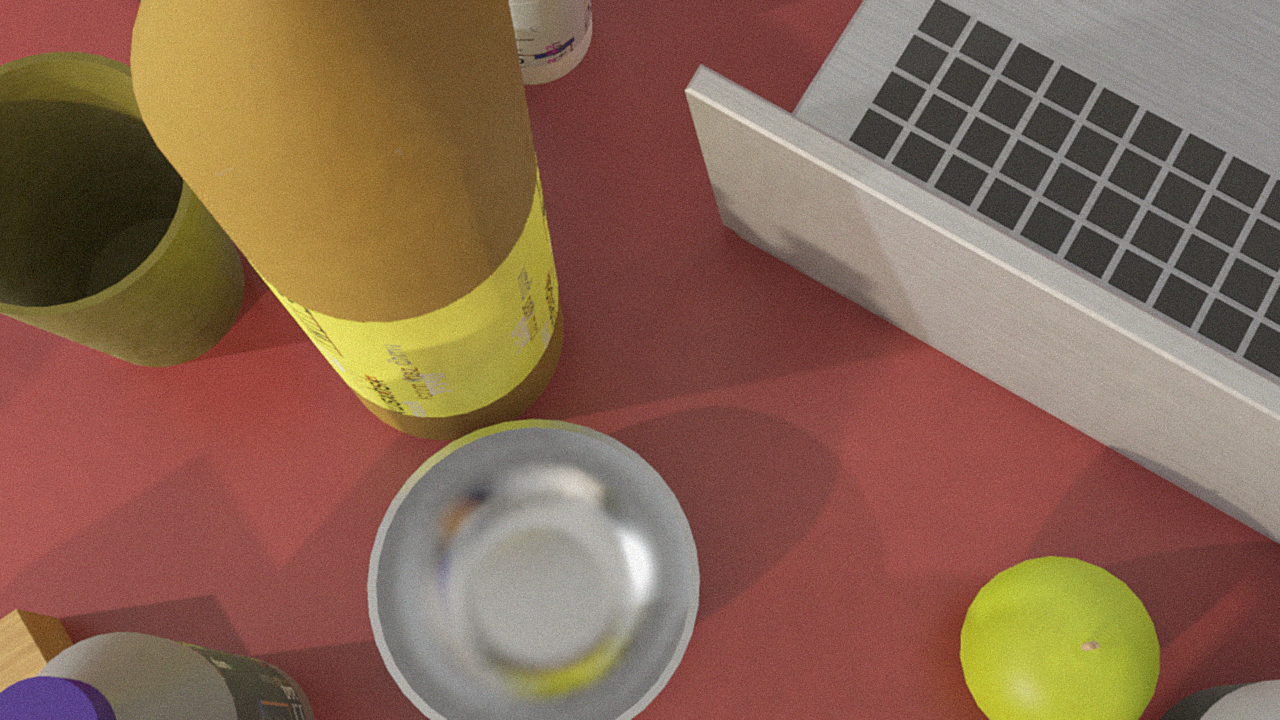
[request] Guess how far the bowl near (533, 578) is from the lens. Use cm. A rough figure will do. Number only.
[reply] 52
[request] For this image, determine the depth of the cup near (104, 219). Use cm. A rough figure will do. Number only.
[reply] 54
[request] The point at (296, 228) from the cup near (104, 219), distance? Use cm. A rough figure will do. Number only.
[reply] 26
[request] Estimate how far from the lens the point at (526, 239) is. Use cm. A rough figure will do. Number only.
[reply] 40
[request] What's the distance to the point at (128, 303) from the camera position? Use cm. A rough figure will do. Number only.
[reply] 45
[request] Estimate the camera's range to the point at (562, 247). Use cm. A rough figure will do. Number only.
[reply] 56
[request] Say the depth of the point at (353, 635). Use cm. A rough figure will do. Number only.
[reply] 52
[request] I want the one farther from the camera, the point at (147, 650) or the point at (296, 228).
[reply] point at (147, 650)
